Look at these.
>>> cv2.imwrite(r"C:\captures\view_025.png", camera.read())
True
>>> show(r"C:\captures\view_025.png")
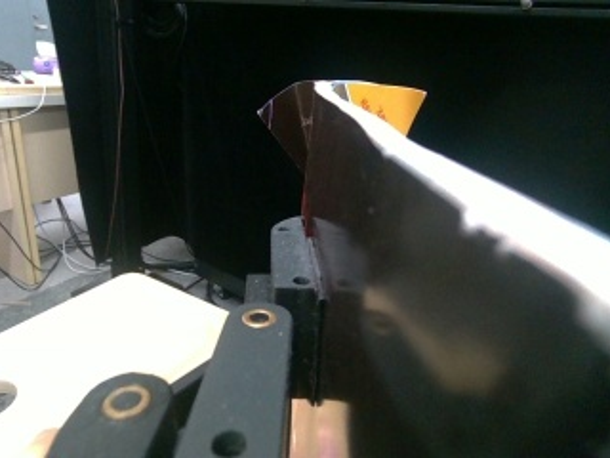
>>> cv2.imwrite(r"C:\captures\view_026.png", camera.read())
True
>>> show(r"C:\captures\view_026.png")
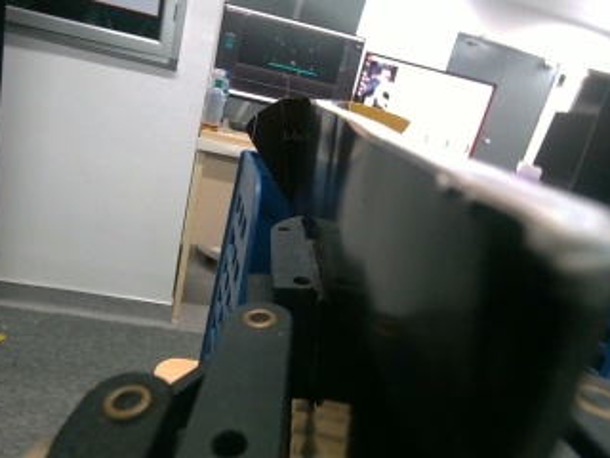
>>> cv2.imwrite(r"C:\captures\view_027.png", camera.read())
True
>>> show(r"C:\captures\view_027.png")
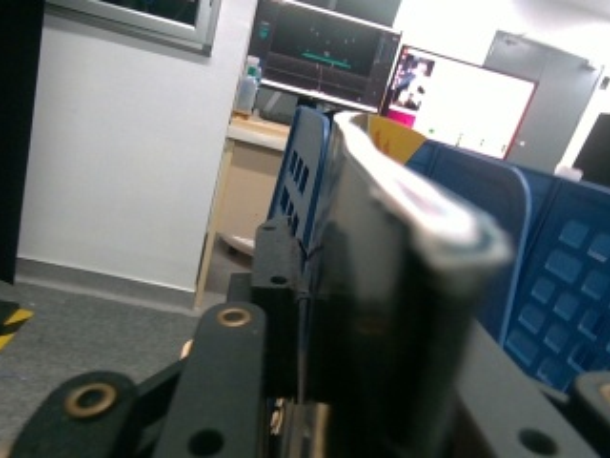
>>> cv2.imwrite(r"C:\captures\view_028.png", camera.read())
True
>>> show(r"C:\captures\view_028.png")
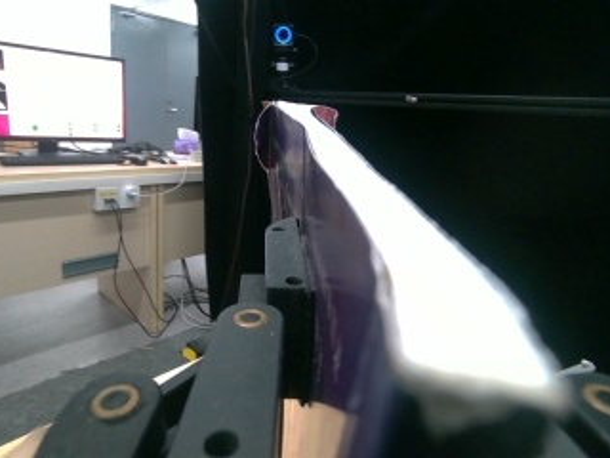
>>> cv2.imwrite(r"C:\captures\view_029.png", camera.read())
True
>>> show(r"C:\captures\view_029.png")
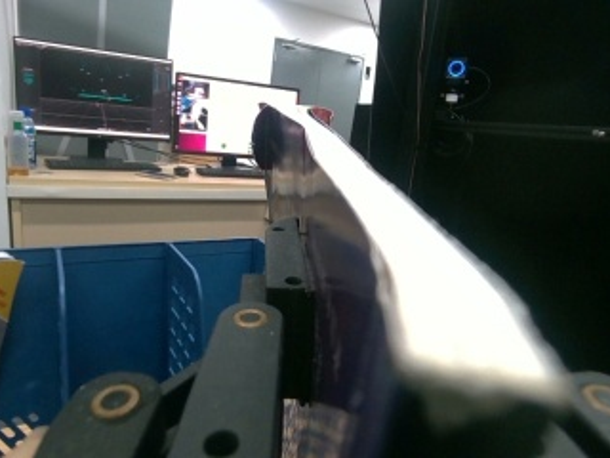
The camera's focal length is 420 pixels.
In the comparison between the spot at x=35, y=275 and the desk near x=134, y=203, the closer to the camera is the spot at x=35, y=275.
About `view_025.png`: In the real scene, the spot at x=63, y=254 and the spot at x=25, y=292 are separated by 30 cm, point to point.
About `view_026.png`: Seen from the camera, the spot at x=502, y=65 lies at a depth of 476 cm.
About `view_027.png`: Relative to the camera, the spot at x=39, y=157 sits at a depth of 129 cm.
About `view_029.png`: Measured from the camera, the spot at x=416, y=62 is 156 cm away.
